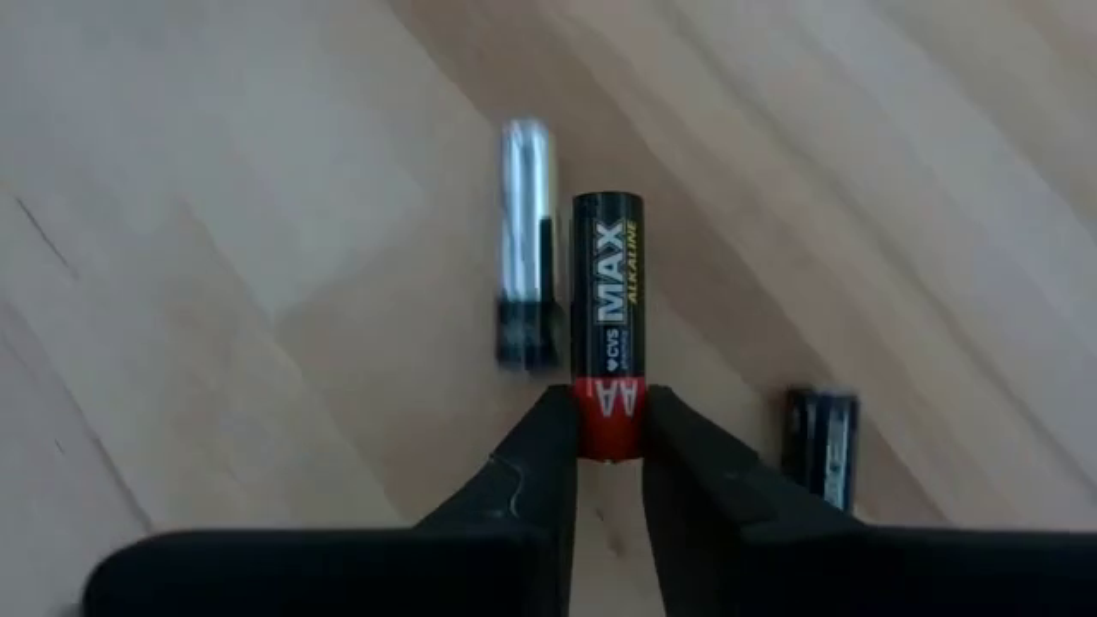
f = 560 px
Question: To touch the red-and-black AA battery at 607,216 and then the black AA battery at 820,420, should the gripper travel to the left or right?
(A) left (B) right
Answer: (B) right

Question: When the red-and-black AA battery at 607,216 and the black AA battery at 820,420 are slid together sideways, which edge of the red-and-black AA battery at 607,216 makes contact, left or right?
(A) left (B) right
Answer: (B) right

